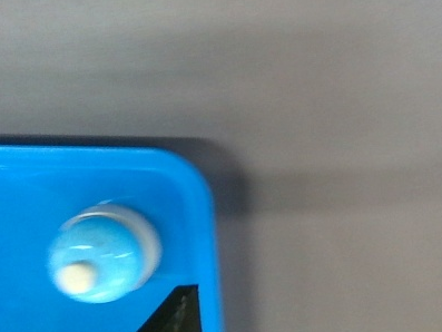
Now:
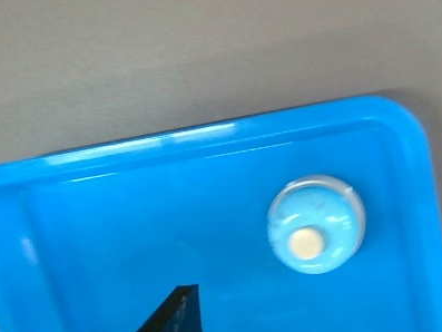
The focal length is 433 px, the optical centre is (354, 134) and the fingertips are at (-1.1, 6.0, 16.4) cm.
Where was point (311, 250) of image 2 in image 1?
[81, 285]
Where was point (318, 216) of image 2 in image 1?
[95, 253]
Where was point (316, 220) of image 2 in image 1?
[93, 256]
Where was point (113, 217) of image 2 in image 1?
out of view
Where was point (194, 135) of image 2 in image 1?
out of view
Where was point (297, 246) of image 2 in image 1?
[69, 280]
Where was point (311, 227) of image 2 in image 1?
[85, 263]
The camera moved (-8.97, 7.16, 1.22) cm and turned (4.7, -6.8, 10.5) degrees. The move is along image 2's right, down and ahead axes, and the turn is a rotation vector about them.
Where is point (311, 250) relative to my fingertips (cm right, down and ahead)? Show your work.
In image 1: (81, 285)
Lens distortion: small
Without the rotation = (81, 285) rotated by (-4.7, 6.8, -10.5) degrees = (173, 357)
Shift in x = 173 - 311 = -138 px
Pixels from centre = 173 - 354 = -181 px
Depth = (focal length * move right - pixels from centre * move ahead) / shift = (433 * (-8.97) - (-181) * 1.22) / (-138) = (-3884.01 - (-220.82)) / (-138) = -3663.19 / (-138) = 26.5 cm
Right of the camera = (x - centre x) * depth / focal length = (311 - 354) * 26.5 / 433 = -2.6 cm
Down from the camera = (y - centre y) * depth / focal length = (250 - 134) * 26.5 / 433 = 7.1 cm
Offset = (right, down, depth) - fingertips = (-2.6, 7.1, 26.5) - (-1.1, 6.0, 16.4) = (-1.5, 1.1, 10.1) cm
Would the fingertips close on that exact spot? no
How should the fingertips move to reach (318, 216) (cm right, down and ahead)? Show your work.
In image 1: (95, 253)
Lens distortion: small
Without the rotation = (95, 253) rotated by (-4.7, 6.8, -10.5) degrees = (182, 324)
Shift in x = 182 - 318 = -136 px
Pixels from centre = 182 - 354 = -172 px
Depth = (focal length * move right - pixels from centre * move ahead) / shift = (433 * (-8.97) - (-172) * 1.22) / (-136) = (-3884.01 - (-209.84)) / (-136) = -3674.17 / (-136) = 27.0 cm
Right of the camera = (x - centre x) * depth / focal length = (318 - 354) * 27.0 / 433 = -2.2 cm
Down from the camera = (y - centre y) * depth / focal length = (216 - 134) * 27.0 / 433 = 5.1 cm
Offset = (right, down, depth) - fingertips = (-2.2, 5.1, 27.0) - (-1.1, 6.0, 16.4) = (-1.1, -0.9, 10.6) cm
Would the fingertips close on that exact spot? no
